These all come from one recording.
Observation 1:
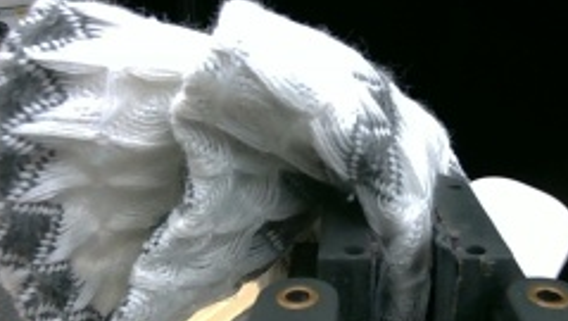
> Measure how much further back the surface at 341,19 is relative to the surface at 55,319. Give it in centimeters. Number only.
116.8
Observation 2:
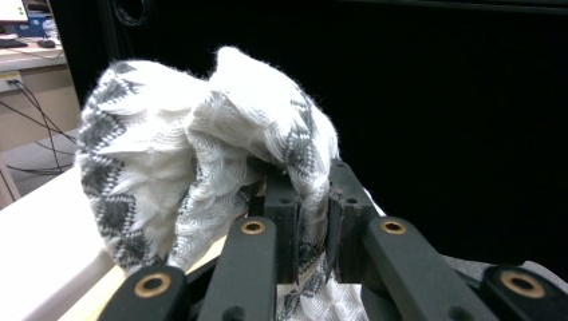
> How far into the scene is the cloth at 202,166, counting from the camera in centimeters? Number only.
8.6
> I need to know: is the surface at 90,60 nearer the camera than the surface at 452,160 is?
no
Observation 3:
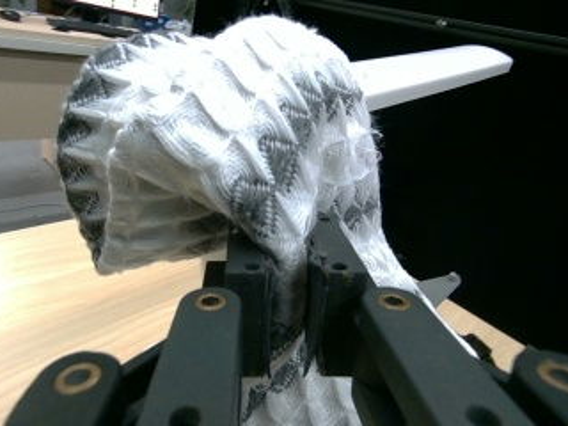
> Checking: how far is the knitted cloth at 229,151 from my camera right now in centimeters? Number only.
8.0
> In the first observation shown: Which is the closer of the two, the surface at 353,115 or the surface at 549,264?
surface at 353,115
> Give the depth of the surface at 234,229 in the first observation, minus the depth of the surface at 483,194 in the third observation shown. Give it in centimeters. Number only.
-108.3
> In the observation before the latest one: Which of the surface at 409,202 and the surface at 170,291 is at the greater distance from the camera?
surface at 409,202
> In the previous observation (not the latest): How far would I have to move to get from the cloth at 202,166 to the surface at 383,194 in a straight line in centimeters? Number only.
113.6
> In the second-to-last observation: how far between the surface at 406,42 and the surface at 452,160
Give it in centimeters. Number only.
42.2
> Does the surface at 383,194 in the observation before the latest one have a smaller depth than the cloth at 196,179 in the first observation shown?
no
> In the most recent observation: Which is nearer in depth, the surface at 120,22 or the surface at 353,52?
surface at 353,52
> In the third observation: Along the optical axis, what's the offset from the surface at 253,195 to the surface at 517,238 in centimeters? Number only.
106.1
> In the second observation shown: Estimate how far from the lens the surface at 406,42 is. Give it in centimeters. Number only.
90.0
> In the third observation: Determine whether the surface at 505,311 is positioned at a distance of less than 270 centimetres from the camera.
yes
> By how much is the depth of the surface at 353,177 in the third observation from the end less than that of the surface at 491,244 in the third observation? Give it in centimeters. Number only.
110.4
